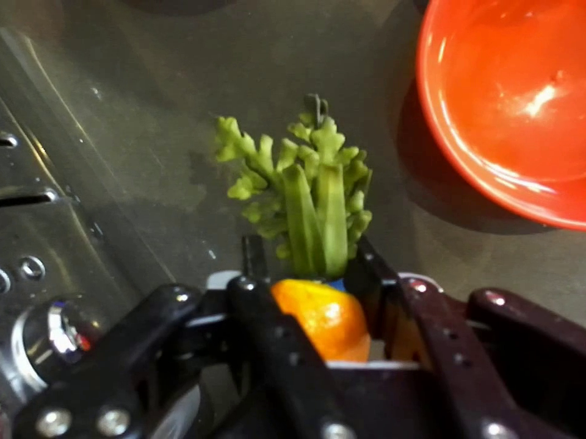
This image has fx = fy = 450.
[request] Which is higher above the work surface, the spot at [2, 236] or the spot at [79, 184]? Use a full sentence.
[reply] The one that's higher is the spot at [2, 236].
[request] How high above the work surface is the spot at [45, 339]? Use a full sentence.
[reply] Relative to the work surface, the height of the spot at [45, 339] is 4.6 inches.
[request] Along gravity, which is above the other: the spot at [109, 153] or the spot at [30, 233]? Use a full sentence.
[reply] The one that's higher is the spot at [30, 233].
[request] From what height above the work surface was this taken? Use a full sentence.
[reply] The lens's height over the work surface is 9.8 inches.
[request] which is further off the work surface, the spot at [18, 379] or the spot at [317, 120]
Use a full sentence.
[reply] Of the spot at [18, 379] and the spot at [317, 120], the spot at [18, 379] is higher.
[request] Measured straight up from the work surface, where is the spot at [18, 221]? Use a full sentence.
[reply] Measured up from the work surface, the spot at [18, 221] is at 3.2 inches.
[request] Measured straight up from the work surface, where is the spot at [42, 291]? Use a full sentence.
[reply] Measured up from the work surface, the spot at [42, 291] is at 3.7 inches.
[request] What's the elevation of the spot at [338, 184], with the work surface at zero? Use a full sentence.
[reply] Measured up from the work surface, the spot at [338, 184] is at 3.3 inches.
